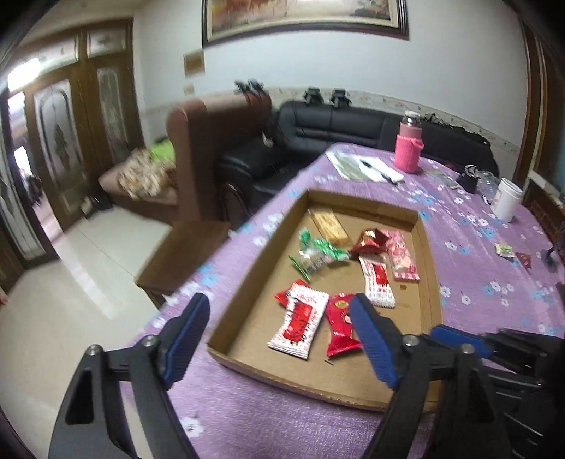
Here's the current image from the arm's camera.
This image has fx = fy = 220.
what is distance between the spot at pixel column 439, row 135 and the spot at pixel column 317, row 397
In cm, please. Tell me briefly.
Around 170.6 cm, point to point.
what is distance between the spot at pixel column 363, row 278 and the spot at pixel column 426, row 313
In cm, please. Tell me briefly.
Around 9.2 cm, point to point.
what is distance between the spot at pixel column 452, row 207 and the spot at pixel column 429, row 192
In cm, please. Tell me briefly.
Around 7.6 cm, point to point.
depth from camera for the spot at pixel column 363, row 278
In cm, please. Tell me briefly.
Roughly 25.2 cm from the viewpoint.
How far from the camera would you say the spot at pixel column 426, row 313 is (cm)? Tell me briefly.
Estimated at 19.6 cm.
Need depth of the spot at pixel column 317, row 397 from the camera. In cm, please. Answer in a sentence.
The depth is 13.2 cm.
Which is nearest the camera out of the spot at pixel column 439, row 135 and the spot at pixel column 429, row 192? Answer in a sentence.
The closer one is the spot at pixel column 429, row 192.
